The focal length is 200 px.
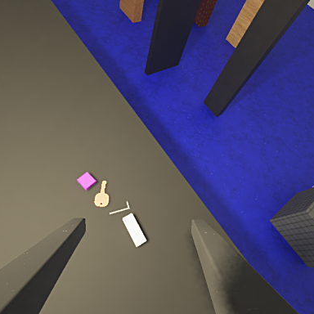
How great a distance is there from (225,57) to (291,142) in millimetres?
1130

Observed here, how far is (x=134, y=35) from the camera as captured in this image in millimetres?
2077

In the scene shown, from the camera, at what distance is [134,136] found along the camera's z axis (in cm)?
50.1

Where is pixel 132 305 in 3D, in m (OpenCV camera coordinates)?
(-0.041, 0.252, 0.347)

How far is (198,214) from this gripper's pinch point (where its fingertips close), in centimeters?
33.1

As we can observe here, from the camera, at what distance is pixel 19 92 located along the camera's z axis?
487mm

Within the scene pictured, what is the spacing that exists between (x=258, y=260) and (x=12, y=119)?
149.2cm

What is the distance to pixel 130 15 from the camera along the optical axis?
84.34 inches

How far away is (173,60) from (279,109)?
1151mm

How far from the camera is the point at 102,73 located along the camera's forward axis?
57.1 cm

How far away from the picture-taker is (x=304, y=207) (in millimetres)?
1245

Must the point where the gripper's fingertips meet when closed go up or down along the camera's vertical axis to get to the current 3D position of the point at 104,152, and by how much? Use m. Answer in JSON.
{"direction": "up", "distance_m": 0.057}

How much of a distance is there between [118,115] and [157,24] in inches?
49.76

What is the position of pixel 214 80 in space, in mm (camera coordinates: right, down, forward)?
(568, -754, 2025)

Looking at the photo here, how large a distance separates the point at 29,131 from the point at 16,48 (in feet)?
0.905

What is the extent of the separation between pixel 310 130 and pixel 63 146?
229.8 cm

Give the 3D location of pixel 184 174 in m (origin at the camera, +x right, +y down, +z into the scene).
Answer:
(0.196, 0.127, 1.474)

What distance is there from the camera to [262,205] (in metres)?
1.497

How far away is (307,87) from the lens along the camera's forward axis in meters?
2.312

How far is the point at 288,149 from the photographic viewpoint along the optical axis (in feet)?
5.950
